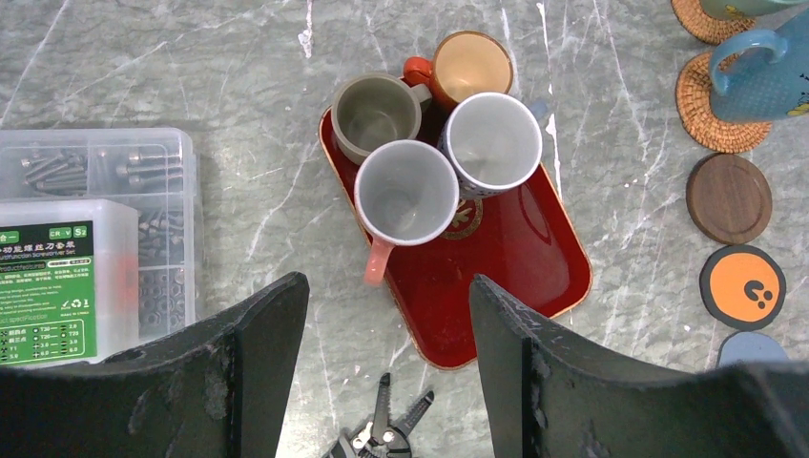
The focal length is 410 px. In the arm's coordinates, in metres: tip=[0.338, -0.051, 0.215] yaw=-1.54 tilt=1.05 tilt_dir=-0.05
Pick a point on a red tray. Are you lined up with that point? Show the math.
Red tray: at (509, 240)
Going straight down, the gripper lands at: (360, 289)
Offset right in the image ~ 0.131 m
Offset up in the image ~ 0.046 m
Image right, in the arm's axes = (cos(yaw), sin(yaw)) = (cos(-1.54), sin(-1.54)) = (0.031, -1.000)
Image up, in the arm's axes = (-sin(yaw), cos(yaw)) = (1.000, 0.031)
Move = offset right * image right + offset up * image up = 0.131 * (0.031, -1.000) + 0.046 * (1.000, 0.031) = (0.050, -0.130) m
New position = tip + move = (0.338, -0.051) + (0.050, -0.130) = (0.388, -0.181) m
Length of the move = sqrt(0.050**2 + (-0.130)**2) = 0.139 m
Lined up (within 0.02 m)? 0.139 >= 0.02, so no
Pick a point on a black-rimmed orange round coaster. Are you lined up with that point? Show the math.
Black-rimmed orange round coaster: at (742, 281)
Going straight down, the gripper lands at: (360, 289)
Offset right in the image ~ 0.368 m
Offset up in the image ~ 0.014 m
Image right, in the arm's axes = (cos(yaw), sin(yaw)) = (cos(-1.54), sin(-1.54)) = (0.031, -1.000)
Image up, in the arm's axes = (-sin(yaw), cos(yaw)) = (1.000, 0.031)
Move = offset right * image right + offset up * image up = 0.368 * (0.031, -1.000) + 0.014 * (1.000, 0.031) = (0.025, -0.368) m
New position = tip + move = (0.338, -0.051) + (0.025, -0.368) = (0.363, -0.419) m
Length of the move = sqrt(0.025**2 + (-0.368)**2) = 0.369 m
Lined up (within 0.02 m)? 0.369 >= 0.02, so no
